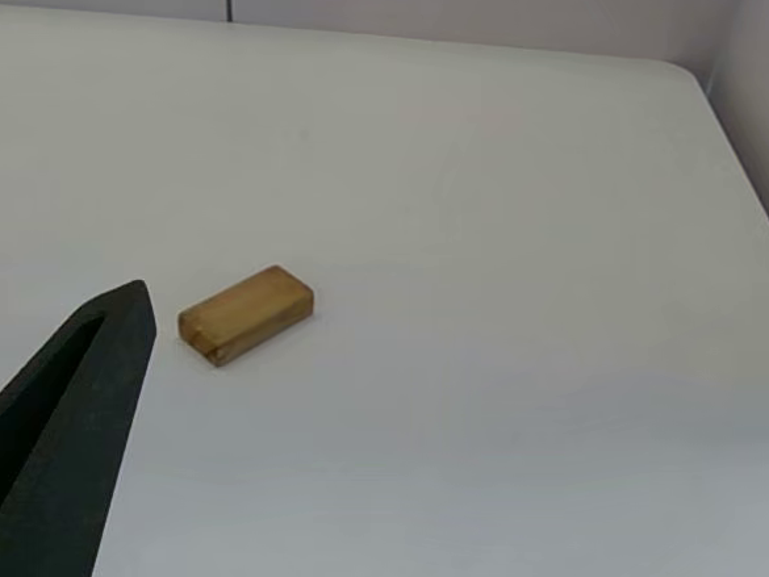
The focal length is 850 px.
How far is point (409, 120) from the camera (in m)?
0.59
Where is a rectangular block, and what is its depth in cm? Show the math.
Position in the image: (247, 313)
Edge pixels: (191, 345), (303, 282)
Size in pixels = √((303 - 191)² + (345 - 282)²) = 129 px
Physical size ≈ 6.3 cm
Distance = focal length · physical size / size in pixels = 850 · 6.3 / 129 = 41.5 cm
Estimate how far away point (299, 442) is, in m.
0.35
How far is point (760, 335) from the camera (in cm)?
43.4
